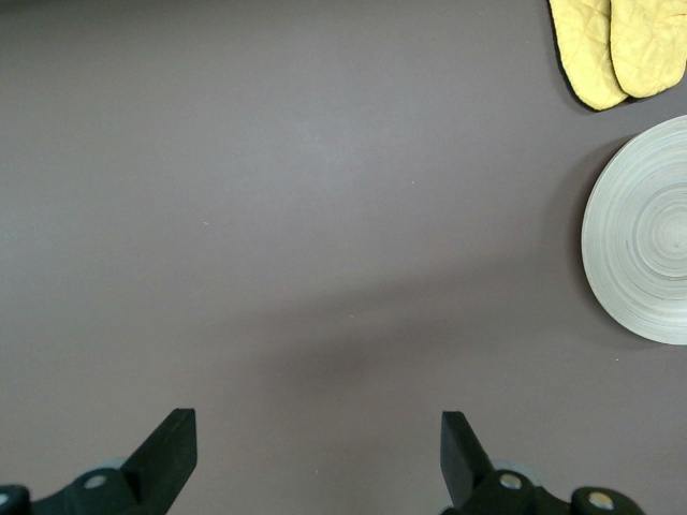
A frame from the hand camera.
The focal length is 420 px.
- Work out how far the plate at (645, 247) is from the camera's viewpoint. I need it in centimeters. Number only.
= 55.0
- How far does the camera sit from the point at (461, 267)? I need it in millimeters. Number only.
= 564
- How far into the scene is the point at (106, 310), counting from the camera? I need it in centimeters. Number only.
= 56.6
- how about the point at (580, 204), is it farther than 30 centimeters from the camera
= Yes
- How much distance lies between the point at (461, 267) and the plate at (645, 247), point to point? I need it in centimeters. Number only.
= 24.6
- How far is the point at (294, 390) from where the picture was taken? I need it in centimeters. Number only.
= 58.1
